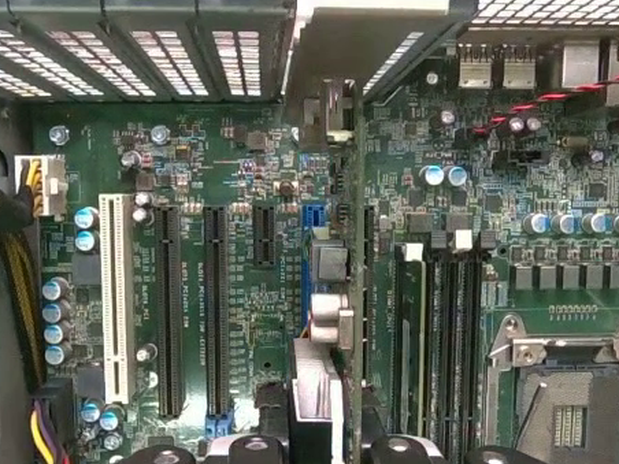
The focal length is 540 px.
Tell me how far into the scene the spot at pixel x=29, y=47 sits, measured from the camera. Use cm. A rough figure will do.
About 14 cm
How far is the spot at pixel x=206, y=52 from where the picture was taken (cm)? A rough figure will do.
About 15 cm
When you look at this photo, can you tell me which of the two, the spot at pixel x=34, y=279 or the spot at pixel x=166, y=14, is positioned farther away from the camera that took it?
The spot at pixel x=34, y=279
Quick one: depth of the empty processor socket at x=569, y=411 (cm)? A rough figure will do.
About 24 cm
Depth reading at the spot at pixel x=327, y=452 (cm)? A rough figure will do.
About 12 cm
